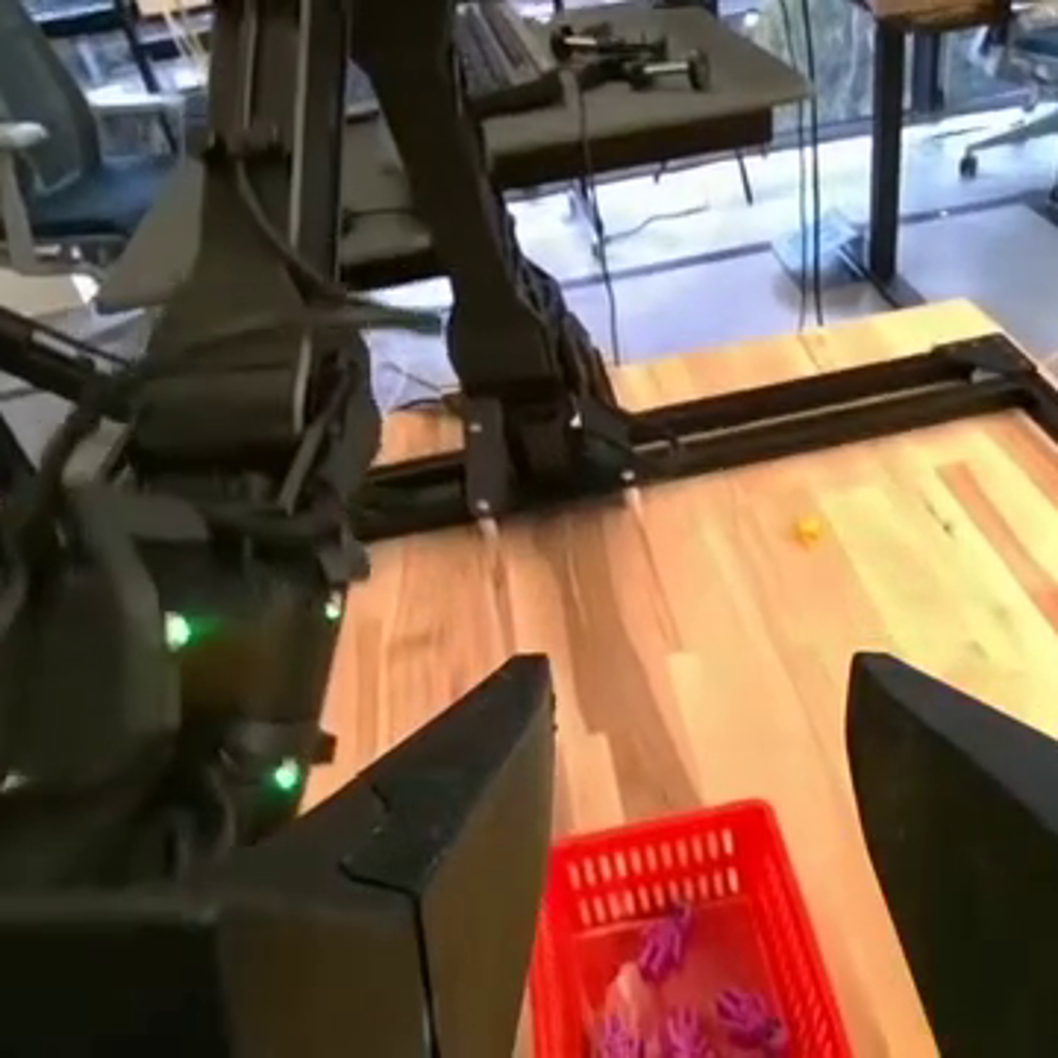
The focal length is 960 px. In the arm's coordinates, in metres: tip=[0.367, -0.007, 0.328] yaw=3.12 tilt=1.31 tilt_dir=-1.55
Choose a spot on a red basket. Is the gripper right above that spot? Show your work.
Red basket: pixel (706, 856)
Spot straight below the gripper: below the image
Offset right in the image ≈ -0.014 m
Offset up in the image ≈ 0.186 m
Image right, in the arm's axes = (cos(yaw), sin(yaw)) = (cos(3.12), sin(3.12)) = (-1.000, 0.022)
Image up, in the arm's axes = (-sin(yaw), cos(yaw)) = (-0.022, -1.000)
Move = offset right × image right + offset up × image up = -0.014 × (-1.000, 0.022) + 0.186 × (-0.022, -1.000) = (0.010, -0.186) m
New position = tip + move = (0.367, -0.007) + (0.010, -0.186) = (0.377, -0.193) m
Distance to move = √(0.010² + (-0.186)²) = 0.186 m
Lined up (within 0.02 m)? 0.186 ≥ 0.02, so no
